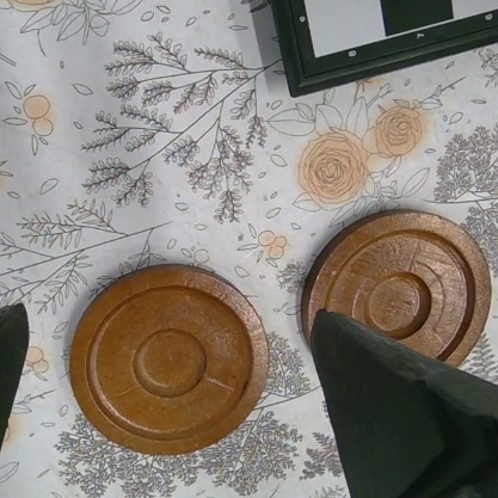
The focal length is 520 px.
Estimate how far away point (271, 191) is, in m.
0.275
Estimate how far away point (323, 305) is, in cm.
28.2
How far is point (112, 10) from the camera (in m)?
0.246
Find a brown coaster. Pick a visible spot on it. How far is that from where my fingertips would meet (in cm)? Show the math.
Where the fingertips would meet: pixel (170, 324), depth ≈ 14.9 cm
Brown coaster: pixel (170, 338), depth ≈ 28.1 cm
Forward = object depth - fingertip depth = 28.1 - 14.9 = 13.2 cm
Right of the fingertips ≈ -0.2 cm
Down from the fingertips ≈ 2.4 cm
Total distance = sqrt(forward^2 + right^2 + down^2) = sqrt(13.2^2 + (-0.2)^2 + 2.4^2) = 13.4 cm
